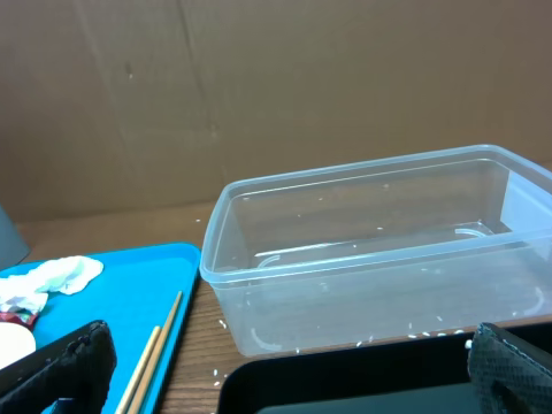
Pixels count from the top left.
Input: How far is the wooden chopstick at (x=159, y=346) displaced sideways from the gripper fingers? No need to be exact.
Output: 12 cm left
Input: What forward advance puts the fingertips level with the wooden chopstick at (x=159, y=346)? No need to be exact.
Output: approximately 19 cm
